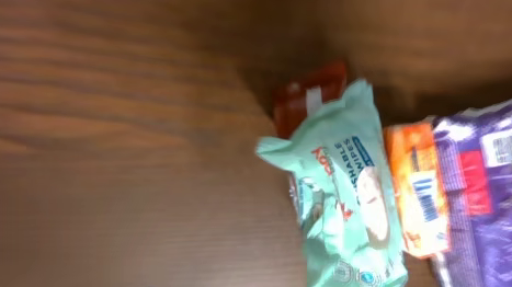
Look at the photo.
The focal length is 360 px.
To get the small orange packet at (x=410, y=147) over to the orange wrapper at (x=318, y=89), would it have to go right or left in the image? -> left
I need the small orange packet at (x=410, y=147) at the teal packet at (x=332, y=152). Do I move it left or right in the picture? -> left
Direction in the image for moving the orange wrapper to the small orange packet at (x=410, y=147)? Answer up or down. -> down
